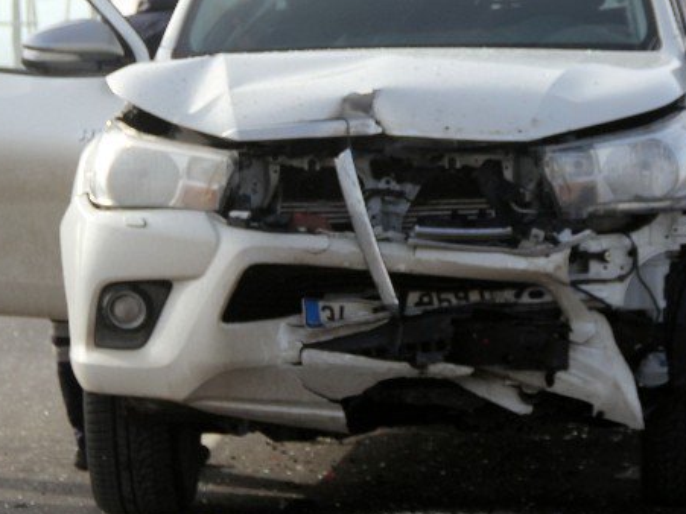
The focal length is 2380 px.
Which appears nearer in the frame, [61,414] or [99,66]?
[99,66]

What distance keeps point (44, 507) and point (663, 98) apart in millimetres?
2242

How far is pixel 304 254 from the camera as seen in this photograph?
20.0ft

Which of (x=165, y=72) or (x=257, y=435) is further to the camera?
(x=257, y=435)

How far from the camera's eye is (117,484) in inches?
267

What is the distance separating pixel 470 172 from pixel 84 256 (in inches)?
42.5

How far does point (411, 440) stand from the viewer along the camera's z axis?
321 inches

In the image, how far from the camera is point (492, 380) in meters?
6.22

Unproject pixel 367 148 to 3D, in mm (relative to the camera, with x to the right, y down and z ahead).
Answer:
(63, -282, 6183)

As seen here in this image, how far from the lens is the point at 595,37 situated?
7418 millimetres

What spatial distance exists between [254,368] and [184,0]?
5.97 feet

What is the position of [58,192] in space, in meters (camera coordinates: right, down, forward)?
(-0.89, -0.20, 7.51)

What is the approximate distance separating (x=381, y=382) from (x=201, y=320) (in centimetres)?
50

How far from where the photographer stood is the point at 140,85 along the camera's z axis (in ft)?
21.4

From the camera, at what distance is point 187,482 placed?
684cm

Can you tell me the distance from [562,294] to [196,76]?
1250mm

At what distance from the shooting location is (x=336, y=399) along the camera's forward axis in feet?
20.8

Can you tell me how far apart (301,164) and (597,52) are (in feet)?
4.48

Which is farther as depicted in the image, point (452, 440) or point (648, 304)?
point (452, 440)

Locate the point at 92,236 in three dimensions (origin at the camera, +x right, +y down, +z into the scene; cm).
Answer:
(-67, -6, 644)

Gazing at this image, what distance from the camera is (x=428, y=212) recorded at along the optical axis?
6.20 m

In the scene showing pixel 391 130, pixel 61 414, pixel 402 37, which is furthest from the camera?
pixel 61 414

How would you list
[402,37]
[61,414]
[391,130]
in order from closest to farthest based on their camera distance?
[391,130] → [402,37] → [61,414]
